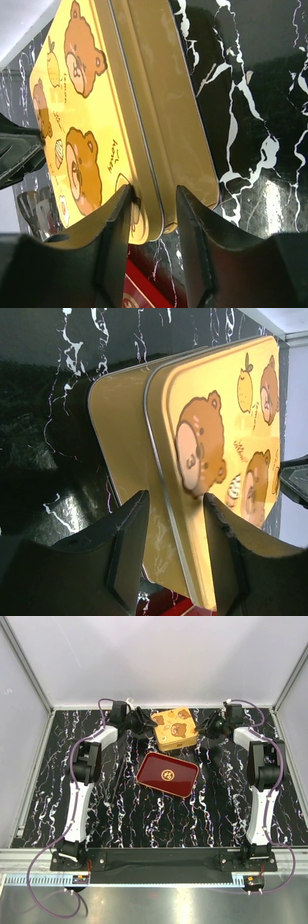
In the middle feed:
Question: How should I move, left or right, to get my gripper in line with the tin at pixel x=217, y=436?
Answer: Right.

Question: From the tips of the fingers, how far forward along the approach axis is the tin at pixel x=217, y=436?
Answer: 3.3 centimeters.

